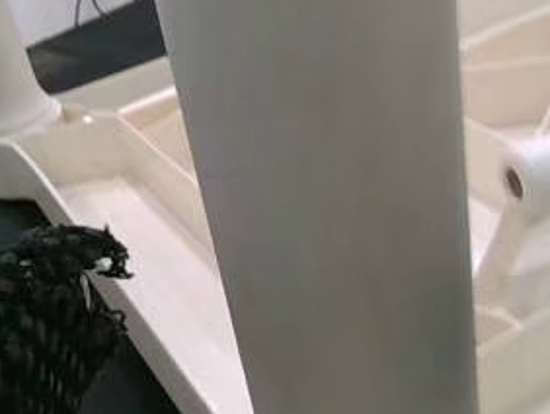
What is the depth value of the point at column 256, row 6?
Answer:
7.8 cm.
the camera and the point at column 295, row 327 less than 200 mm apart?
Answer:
Yes.
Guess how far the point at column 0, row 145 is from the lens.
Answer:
36.5 cm.
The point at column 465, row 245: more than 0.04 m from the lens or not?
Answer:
Yes.
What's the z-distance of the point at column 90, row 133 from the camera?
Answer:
36.4 cm.
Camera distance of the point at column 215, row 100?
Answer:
8.7 cm.
